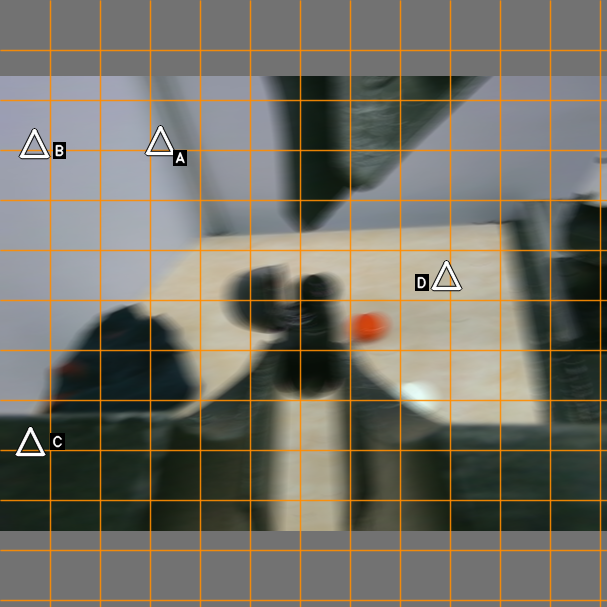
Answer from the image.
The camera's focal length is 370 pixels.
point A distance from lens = 80.7 centimeters
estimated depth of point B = 56.0 centimeters
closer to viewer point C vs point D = point C
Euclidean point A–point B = 28.7 centimeters
